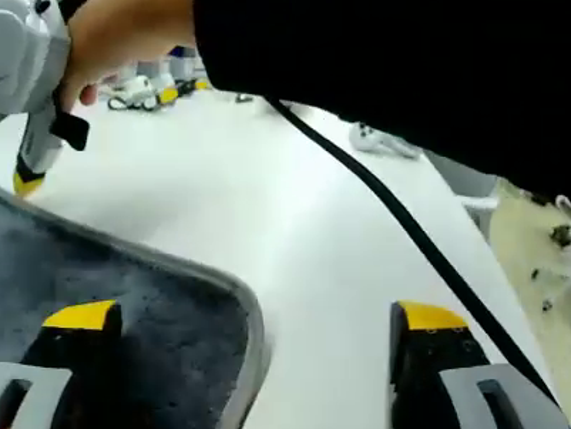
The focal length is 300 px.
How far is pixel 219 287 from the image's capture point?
0.543 feet

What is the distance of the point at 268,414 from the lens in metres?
0.109

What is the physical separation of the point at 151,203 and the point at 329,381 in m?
0.220

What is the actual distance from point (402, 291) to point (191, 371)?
5.48 inches

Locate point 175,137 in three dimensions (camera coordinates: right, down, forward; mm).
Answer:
(-186, -129, 478)

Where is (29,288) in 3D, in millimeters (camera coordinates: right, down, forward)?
(-155, 54, 134)

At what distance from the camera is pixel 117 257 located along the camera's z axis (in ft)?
0.586

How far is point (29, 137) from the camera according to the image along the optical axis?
16.7 centimetres

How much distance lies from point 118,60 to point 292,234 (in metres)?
0.183

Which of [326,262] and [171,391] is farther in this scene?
[326,262]

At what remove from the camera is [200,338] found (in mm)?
137

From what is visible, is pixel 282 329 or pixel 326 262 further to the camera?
pixel 326 262

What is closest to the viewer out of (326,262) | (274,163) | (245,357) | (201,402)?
(201,402)

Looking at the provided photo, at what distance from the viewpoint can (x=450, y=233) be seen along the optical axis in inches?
10.40

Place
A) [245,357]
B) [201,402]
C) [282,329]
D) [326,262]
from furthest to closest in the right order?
[326,262] > [282,329] > [245,357] > [201,402]

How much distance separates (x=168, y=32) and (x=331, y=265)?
18.4cm

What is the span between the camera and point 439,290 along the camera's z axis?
0.191 metres

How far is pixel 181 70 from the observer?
11.681 feet

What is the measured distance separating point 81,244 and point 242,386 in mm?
153

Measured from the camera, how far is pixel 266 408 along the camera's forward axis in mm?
112

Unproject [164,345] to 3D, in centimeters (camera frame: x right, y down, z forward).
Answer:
(-5.6, 6.6, 12.9)

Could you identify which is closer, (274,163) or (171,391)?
(171,391)

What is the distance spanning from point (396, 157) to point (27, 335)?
522mm
